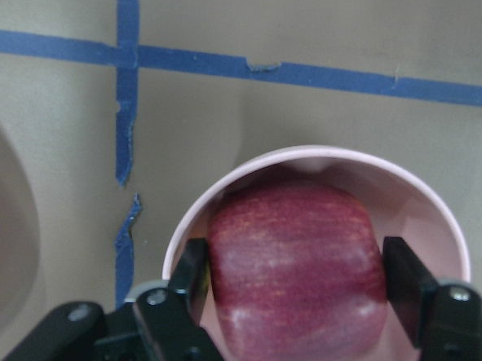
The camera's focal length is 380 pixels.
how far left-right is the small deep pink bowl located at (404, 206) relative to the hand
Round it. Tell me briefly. 2 inches right.
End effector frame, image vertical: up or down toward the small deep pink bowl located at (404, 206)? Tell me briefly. Head up to aim at the small deep pink bowl located at (404, 206).
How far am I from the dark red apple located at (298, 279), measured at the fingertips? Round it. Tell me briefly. roughly 1 inch
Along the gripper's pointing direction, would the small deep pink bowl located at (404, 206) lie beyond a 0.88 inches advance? Yes
